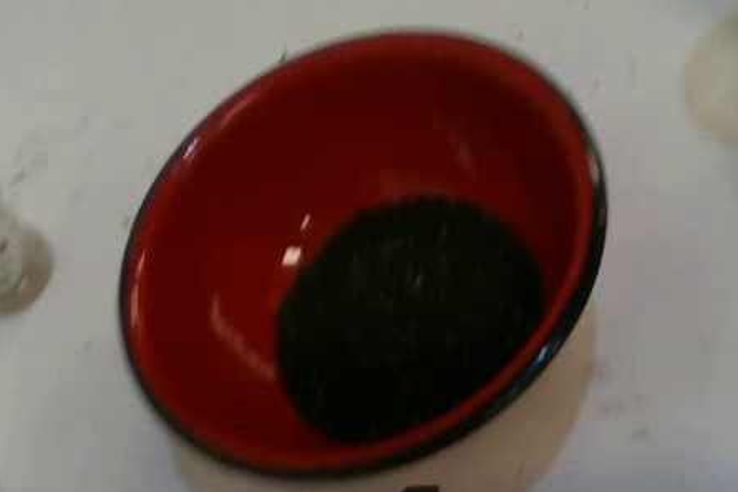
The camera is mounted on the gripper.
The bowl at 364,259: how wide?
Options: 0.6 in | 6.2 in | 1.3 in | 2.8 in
6.2 in
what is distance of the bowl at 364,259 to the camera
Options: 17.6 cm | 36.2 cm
36.2 cm
